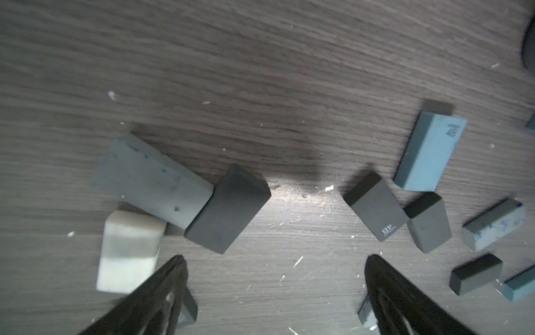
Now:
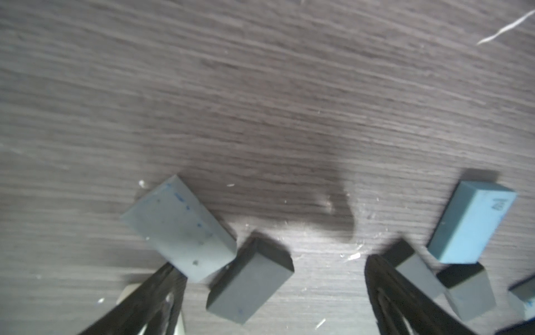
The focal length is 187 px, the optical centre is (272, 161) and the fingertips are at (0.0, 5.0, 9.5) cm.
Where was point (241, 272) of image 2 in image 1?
[218, 195]
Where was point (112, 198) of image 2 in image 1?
[80, 110]
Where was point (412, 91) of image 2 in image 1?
[377, 12]
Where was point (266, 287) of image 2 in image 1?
[244, 211]
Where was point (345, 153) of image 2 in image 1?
[317, 74]
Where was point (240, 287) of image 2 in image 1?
[217, 210]
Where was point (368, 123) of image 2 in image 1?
[338, 43]
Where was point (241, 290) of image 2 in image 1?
[219, 214]
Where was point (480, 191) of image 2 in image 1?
[436, 115]
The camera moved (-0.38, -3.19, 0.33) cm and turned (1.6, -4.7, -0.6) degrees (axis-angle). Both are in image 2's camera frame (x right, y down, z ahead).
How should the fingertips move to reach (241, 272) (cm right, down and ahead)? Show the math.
Match in image 1: (218, 195)
Lens distortion: small
With the camera's turn undone = (218, 195) rotated by (-1.6, 4.7, 0.6) degrees = (234, 199)
Disparity in y = 199 - 272 = -73 px
Pixels from centre = 199 - 161 = 38 px
Depth = (focal length * move down - pixels from centre * move ahead) / disparity = (187 * (-3.19) - 38 * 0.33) / (-73) = (-596.53 - 12.54) / (-73) = -609.07 / (-73) = 8.3 cm
Right of the camera: about -1.4 cm
Down from the camera: about 4.6 cm
Offset = (right, down, depth) - fingertips = (-1.4, 4.6, 8.3) - (0.0, 5.0, 9.5) = (-1.4, -0.4, -1.2) cm
Between the fingers? yes
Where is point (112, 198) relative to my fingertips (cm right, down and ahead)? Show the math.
Match in image 1: (80, 110)
Lens distortion: small
With the camera's turn undone = (80, 110) rotated by (-1.6, 4.7, 0.6) degrees = (111, 117)
Disparity in y = 117 - 198 = -81 px
Pixels from centre = 117 - 161 = -44 px
Depth = (focal length * move down - pixels from centre * move ahead) / disparity = (187 * (-3.19) - (-44) * 0.33) / (-81) = (-596.53 - (-14.52)) / (-81) = -582.01 / (-81) = 7.2 cm
Right of the camera = (x - centre x) * depth / focal length = (112 - 272) * 7.2 / 187 = -6.2 cm
Down from the camera = (y - centre y) * depth / focal length = (198 - 161) * 7.2 / 187 = 1.4 cm
Offset = (right, down, depth) - fingertips = (-6.2, 1.4, 7.2) - (0.0, 5.0, 9.5) = (-6.2, -3.6, -2.3) cm
Between the fingers? no
